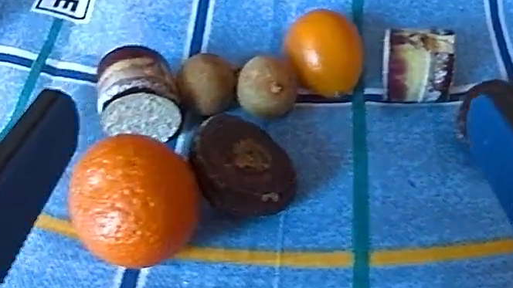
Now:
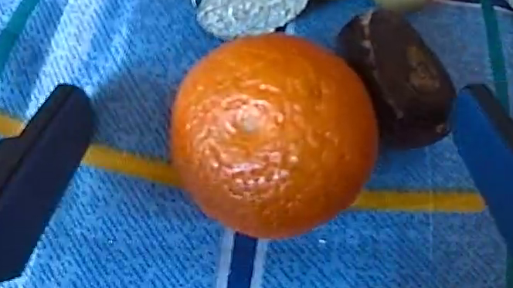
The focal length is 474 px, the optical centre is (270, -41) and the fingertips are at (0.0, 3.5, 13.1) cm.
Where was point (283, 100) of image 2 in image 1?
[112, 167]
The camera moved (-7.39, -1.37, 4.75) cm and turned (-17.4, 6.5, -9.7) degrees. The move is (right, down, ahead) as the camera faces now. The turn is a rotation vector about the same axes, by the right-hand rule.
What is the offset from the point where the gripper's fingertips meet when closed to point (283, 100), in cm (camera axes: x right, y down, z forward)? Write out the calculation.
In image 1: (112, 167)
Lens distortion: too large to triangulate
Depth by eye ≈ 9.1 cm
Right of the camera = (x − centre x) × depth ÷ focal length = (283 − 270) × 9.1 ÷ 474 = 0.2 cm
Down from the camera = (y − centre y) × depth ÷ focal length = (100 − (-41)) × 9.1 ÷ 474 = 2.7 cm
From the fingertips = (right, down, depth) − fingertips = (0.2, 2.7, 9.1) − (0.0, 3.5, 13.1) = (0.2, -0.8, -4.0) cm
Would the fingertips close on that exact spot? maybe
